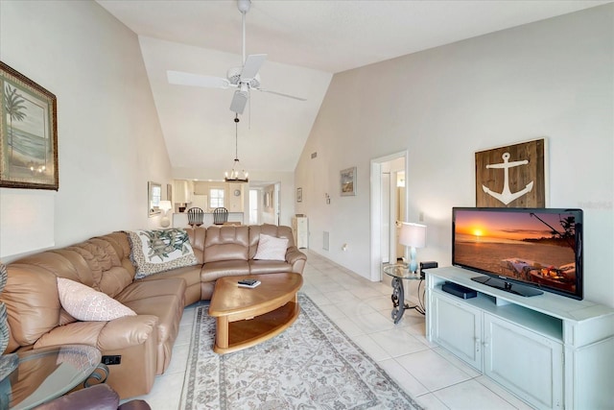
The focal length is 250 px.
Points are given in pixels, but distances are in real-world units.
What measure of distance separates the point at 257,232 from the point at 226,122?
126 inches

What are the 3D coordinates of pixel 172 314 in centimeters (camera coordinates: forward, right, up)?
(215, -114, -92)

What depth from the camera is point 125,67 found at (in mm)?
3559

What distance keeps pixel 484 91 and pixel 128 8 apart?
3946 mm

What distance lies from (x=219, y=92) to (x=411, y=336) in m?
5.26

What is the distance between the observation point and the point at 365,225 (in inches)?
175

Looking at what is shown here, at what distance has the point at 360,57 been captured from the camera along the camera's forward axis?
3.64m

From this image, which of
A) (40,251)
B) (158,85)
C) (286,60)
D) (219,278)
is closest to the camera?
(40,251)

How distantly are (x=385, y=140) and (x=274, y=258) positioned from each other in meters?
2.45

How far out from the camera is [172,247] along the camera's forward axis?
3459mm

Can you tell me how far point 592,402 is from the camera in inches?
59.7

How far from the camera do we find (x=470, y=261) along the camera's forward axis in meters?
2.32

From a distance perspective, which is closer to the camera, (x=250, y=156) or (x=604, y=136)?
(x=604, y=136)

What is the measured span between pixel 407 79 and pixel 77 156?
3.91m

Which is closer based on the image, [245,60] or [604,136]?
[604,136]

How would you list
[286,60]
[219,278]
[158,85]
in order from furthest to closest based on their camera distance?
[158,85] > [286,60] > [219,278]

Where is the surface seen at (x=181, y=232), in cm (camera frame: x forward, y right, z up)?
(370, -182, -40)

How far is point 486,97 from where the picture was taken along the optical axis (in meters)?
2.46

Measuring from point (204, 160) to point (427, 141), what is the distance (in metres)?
6.14

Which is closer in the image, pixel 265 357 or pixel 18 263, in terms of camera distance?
pixel 18 263

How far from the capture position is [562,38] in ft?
6.39

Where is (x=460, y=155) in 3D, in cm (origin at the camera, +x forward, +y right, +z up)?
(271, 164, 53)

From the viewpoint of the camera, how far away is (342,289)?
395 cm
